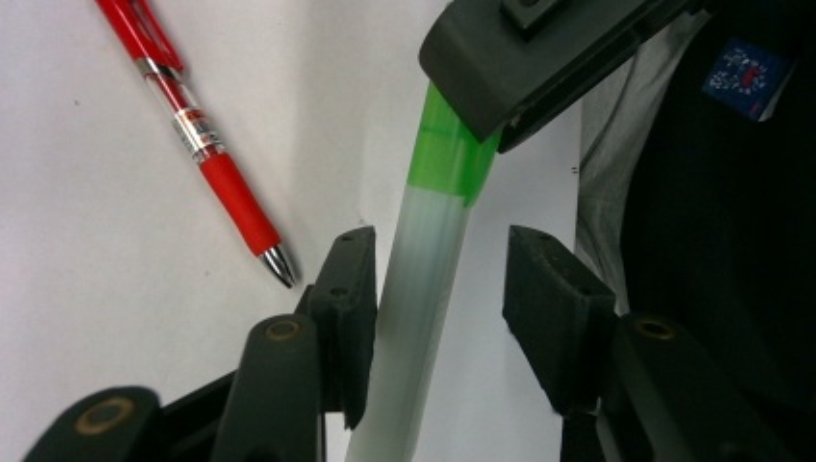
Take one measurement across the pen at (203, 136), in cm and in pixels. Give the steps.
Real span: about 1.2 cm
Edges: (186, 148), (214, 130)
Span in pixels = sqrt((214 - 186)^2 + (148 - 130)^2) = 33 px
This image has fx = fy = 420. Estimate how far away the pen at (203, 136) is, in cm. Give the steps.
Depth = focal length * real span / span in pixels = 420 * 1.2 / 33 = 15.3 cm
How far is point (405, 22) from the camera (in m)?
0.166
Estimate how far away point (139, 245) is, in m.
0.156
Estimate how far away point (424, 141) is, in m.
0.093
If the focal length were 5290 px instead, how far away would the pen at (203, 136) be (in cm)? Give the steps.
Depth = focal length * real span / span in pixels = 5290 * 1.2 / 33 = 192.4 cm
